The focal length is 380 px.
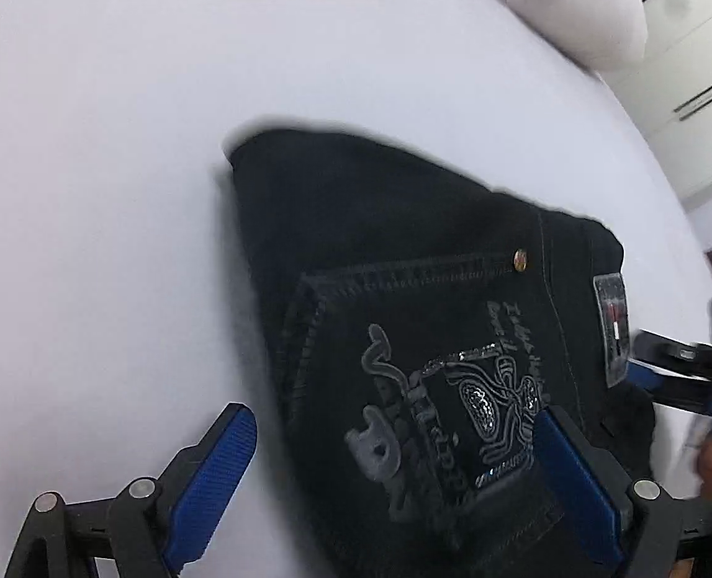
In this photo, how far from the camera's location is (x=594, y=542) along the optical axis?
56mm

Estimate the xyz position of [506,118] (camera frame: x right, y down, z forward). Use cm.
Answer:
(12.6, -15.0, 29.5)

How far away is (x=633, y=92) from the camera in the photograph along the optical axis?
1.786 metres

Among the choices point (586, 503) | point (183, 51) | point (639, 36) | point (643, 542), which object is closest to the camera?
point (643, 542)

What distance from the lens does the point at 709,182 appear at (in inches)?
63.32

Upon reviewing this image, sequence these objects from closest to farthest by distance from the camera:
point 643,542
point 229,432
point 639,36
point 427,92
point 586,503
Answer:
point 643,542
point 586,503
point 229,432
point 427,92
point 639,36

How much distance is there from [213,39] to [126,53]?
4.8 centimetres

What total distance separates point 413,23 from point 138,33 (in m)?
0.242

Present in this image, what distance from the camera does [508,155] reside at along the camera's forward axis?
0.265 m

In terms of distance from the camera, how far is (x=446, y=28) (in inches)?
12.81

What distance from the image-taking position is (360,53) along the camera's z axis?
22.2 centimetres

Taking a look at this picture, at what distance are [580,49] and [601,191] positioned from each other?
25.81 inches

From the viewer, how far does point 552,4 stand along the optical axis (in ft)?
1.985

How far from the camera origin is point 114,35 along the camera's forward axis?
0.134 m

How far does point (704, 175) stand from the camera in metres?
1.617

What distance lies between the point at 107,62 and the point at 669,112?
2773mm

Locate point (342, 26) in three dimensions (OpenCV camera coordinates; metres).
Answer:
(-0.014, -0.183, 0.227)

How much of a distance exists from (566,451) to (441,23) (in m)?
0.401

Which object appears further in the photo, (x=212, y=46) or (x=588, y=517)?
(x=212, y=46)

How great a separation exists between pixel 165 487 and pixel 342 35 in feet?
0.866

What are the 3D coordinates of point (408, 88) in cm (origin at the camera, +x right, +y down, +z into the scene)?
(3.2, -13.3, 23.1)

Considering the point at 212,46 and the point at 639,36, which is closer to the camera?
the point at 212,46
